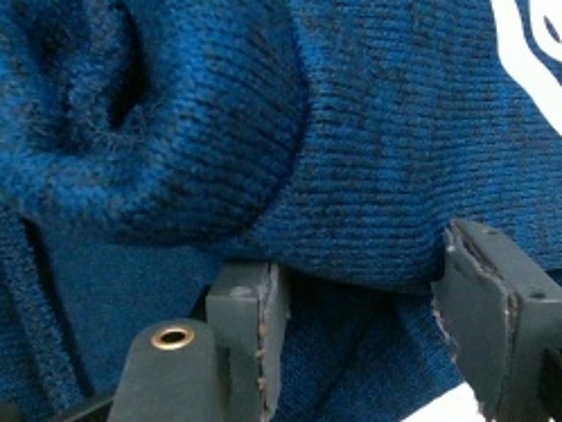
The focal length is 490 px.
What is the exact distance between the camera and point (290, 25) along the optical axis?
0.302 feet

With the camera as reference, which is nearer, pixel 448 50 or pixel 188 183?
pixel 188 183

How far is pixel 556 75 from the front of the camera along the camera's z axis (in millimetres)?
137

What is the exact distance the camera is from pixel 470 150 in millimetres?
118

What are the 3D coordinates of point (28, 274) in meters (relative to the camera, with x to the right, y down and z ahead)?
(-0.059, 0.015, 0.120)

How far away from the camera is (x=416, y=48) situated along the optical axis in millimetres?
111

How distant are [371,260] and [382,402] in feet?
0.111

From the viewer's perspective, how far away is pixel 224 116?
0.274 ft

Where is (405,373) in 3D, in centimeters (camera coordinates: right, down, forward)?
(2.9, 3.8, 11.2)

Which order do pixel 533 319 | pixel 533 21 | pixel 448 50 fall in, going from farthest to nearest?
pixel 533 21
pixel 448 50
pixel 533 319

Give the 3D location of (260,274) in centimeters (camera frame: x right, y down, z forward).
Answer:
(-0.3, 1.0, 8.1)

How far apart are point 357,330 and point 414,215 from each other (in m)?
0.034

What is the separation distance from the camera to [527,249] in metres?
0.102

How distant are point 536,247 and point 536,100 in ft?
0.162

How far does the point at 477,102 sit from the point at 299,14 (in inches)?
2.09

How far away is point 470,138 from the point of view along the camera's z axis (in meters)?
0.119

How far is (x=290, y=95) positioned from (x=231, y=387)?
0.046 metres

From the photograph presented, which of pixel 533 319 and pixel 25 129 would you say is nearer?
pixel 533 319

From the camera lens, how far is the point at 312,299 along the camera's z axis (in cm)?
10.5

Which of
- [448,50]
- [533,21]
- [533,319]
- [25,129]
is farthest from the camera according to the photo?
[533,21]

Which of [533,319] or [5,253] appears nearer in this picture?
[533,319]

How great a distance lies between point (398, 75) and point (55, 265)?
0.093 metres

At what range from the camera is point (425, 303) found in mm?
112
